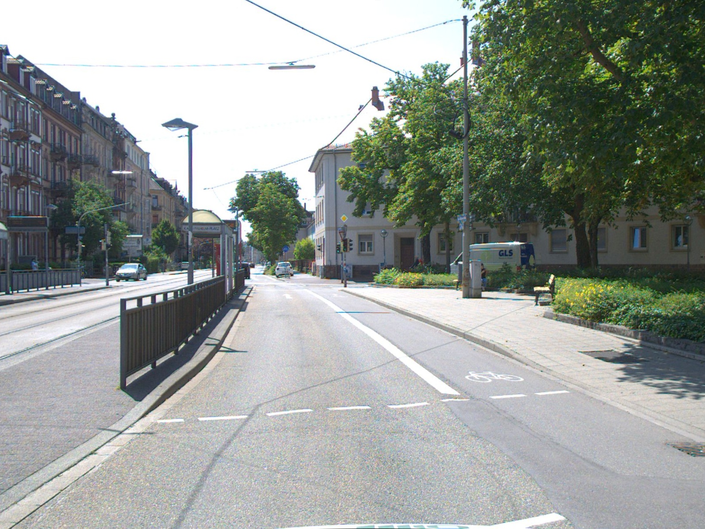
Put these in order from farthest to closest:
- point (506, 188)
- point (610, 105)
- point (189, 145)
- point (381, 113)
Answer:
1. point (381, 113)
2. point (506, 188)
3. point (189, 145)
4. point (610, 105)

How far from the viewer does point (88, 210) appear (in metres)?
68.6

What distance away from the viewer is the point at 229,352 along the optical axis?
40.0ft

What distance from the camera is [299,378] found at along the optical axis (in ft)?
31.7

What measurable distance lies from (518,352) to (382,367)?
2776 mm

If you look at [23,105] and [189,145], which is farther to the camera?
[23,105]

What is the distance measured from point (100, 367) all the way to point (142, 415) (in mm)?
2622

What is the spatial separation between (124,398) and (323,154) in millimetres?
53106

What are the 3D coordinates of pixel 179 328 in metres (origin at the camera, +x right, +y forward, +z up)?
(-2.63, 10.89, -0.92)

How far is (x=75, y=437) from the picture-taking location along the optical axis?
20.5ft

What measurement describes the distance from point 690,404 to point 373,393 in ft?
12.1

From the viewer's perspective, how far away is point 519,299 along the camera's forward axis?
23598 mm

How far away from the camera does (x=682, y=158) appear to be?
13711 mm

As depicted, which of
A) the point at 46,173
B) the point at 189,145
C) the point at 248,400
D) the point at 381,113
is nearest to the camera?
the point at 248,400

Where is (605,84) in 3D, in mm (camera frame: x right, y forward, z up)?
(4387, 12188, 2978)

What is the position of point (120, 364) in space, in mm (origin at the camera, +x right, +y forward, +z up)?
(-3169, 9856, -1303)

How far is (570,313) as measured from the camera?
16.2 m

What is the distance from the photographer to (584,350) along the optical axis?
1229 centimetres

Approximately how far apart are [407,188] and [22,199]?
39.4 m

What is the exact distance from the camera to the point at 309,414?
7.36m

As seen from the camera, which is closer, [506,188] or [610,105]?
[610,105]

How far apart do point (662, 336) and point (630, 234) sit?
3812cm

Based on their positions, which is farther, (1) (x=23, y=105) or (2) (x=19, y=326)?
(1) (x=23, y=105)
